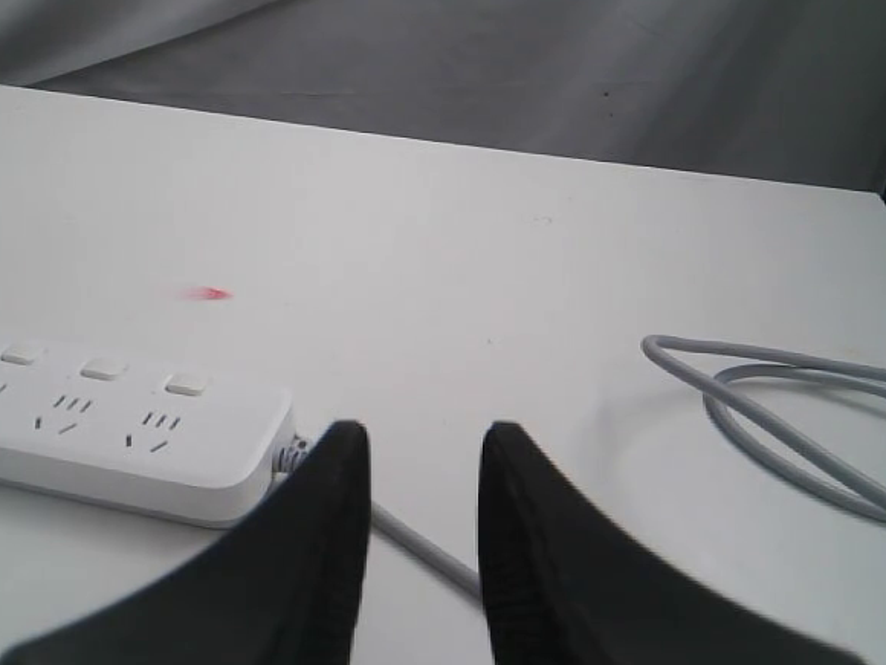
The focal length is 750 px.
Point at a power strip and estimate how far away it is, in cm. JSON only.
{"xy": [177, 442], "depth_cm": 31.3}
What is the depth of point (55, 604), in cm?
28.6
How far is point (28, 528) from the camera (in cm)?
31.3
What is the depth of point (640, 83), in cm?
116.5
